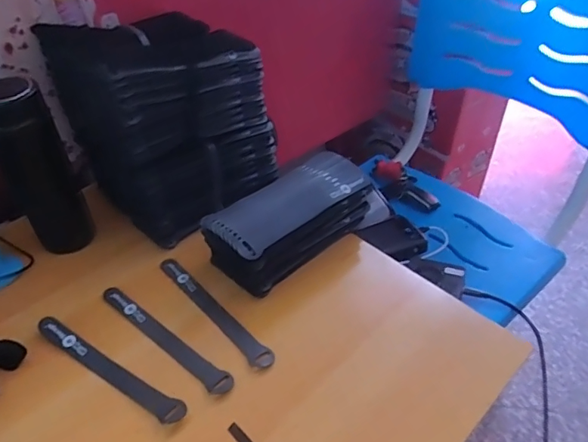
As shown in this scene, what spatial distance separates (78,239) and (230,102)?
0.268m

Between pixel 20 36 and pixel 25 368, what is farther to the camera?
pixel 20 36

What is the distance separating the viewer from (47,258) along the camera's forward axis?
61.2 cm

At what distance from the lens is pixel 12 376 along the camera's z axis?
47.4cm

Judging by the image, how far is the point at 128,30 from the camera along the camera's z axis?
2.127ft

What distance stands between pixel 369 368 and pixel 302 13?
4.122 feet

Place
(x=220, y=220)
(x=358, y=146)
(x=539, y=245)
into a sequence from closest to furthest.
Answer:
1. (x=220, y=220)
2. (x=539, y=245)
3. (x=358, y=146)

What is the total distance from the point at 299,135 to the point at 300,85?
168 millimetres

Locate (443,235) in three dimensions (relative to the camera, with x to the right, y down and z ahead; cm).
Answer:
(23.4, 2.3, 75.0)

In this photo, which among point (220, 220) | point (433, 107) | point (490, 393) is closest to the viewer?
point (490, 393)

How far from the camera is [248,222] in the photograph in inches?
21.19

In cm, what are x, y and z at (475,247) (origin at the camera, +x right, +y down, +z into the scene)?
(27.6, 4.1, 72.6)

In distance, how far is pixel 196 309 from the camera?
542 mm

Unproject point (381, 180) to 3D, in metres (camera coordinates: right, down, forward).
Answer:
(0.157, -0.073, 0.860)

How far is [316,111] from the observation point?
5.198 ft

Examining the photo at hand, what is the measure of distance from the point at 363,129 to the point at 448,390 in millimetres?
933

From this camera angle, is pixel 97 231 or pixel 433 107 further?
pixel 433 107

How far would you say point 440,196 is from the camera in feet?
2.709

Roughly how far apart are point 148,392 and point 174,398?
0.091 feet

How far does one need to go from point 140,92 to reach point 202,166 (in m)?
0.119

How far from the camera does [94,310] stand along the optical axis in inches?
21.18

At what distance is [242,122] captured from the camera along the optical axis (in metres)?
0.646
